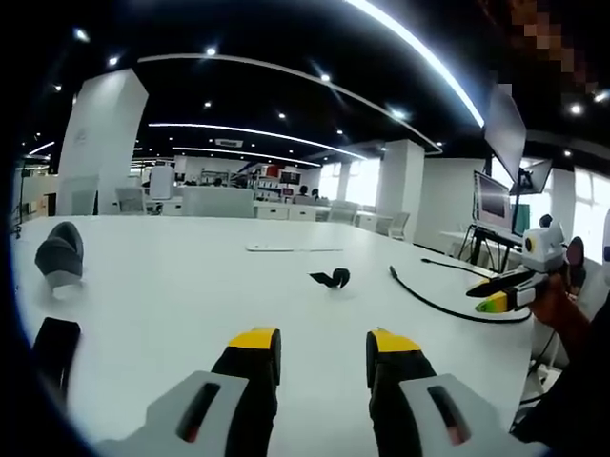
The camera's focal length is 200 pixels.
Q: what is distance of point (x=409, y=136) to the camera
I need it in cm. Round it.
A: 398 cm
Q: For this image, determine the depth of point (x=445, y=377). I need it in cm. Round it.
A: 5 cm
Q: Please tell me the depth of point (x=459, y=268) as seen from the camera. I need it in cm. Round it.
A: 54 cm
Q: Work out how far point (x=338, y=369) is from the camera's viewpoint. I need it in cm. Round it.
A: 16 cm
Q: What's the camera depth reading for point (x=439, y=299)? I need it in cm. Round it.
A: 32 cm
Q: Quick one: depth of point (x=461, y=211)? I need it in cm. Round it.
A: 395 cm
